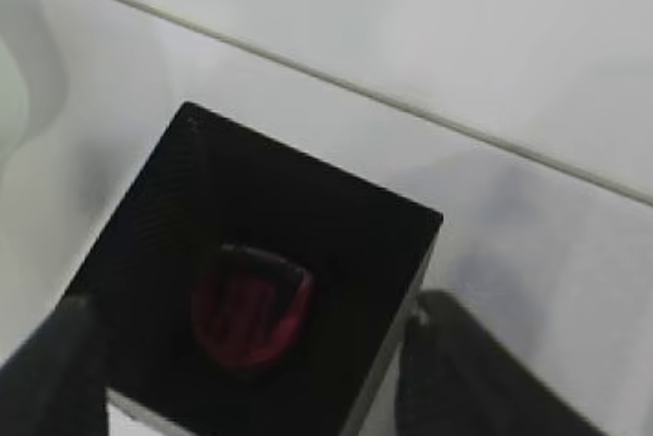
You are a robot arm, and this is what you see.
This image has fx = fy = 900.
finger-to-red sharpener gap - 18.0 cm
